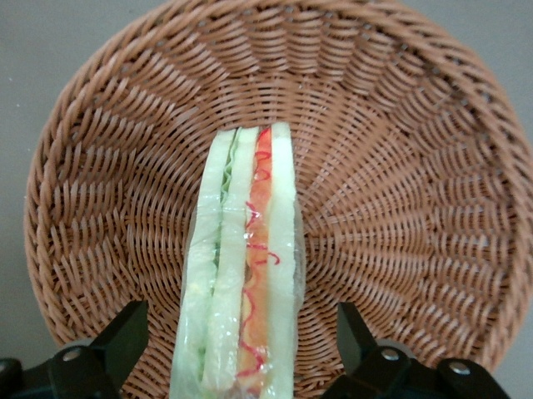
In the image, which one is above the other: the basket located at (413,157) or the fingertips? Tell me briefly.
The basket located at (413,157) appears above the fingertips in the image.
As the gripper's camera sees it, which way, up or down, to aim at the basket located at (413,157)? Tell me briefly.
I'd say up.
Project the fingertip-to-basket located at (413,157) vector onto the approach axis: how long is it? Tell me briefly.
Approximately 2.5 in.
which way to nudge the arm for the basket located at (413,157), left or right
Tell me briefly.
From what I can see, right.
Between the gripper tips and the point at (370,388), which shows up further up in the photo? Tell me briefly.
In the photo, the gripper tips appear further up.
